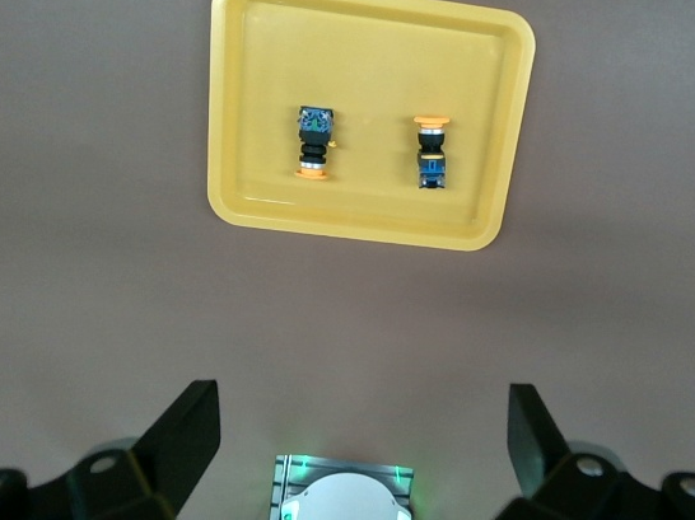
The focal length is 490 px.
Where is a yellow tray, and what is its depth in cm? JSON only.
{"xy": [382, 59], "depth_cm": 53.8}
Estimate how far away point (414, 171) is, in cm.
57.6
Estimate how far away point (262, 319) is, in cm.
62.3
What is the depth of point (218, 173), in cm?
54.5
